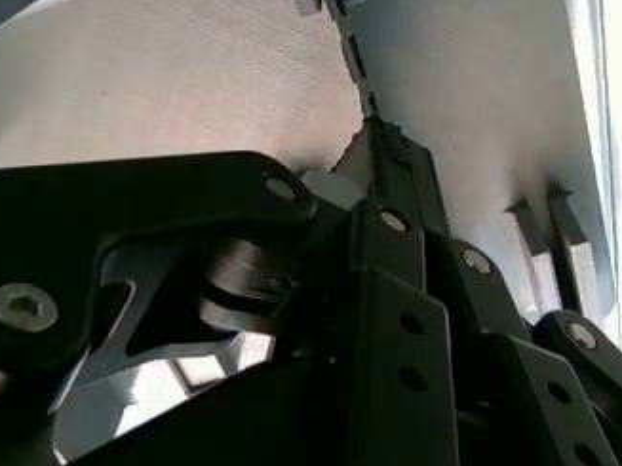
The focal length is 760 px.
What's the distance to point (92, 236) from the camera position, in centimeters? Maybe 9.1 centimeters.
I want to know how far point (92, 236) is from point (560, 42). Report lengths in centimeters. It's about 13.8 centimeters.
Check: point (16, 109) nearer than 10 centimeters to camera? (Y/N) N.
